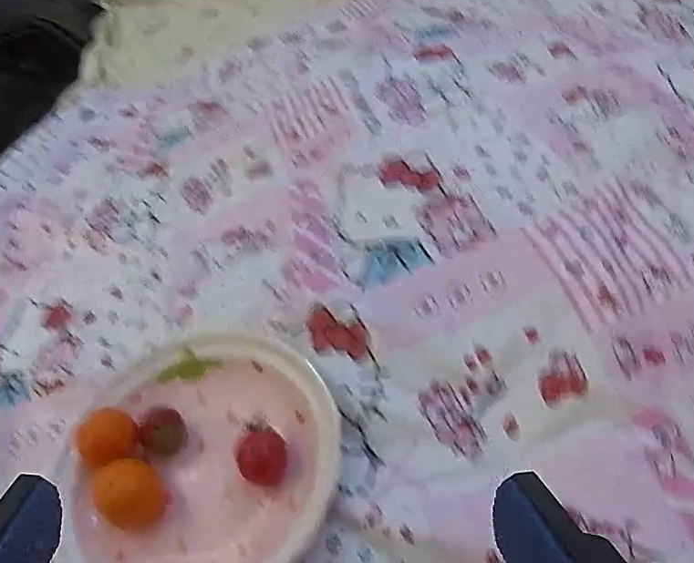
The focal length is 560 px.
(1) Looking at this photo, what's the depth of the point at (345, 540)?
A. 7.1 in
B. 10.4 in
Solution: B. 10.4 in
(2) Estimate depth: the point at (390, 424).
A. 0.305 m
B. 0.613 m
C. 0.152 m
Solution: A. 0.305 m
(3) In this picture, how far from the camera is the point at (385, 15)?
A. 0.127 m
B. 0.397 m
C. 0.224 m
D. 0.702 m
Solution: D. 0.702 m
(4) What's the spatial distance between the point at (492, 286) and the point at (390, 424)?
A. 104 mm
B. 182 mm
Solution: A. 104 mm
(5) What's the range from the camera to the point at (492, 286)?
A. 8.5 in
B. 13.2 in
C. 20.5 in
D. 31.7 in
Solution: B. 13.2 in
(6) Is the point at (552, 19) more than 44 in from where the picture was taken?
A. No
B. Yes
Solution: A. No
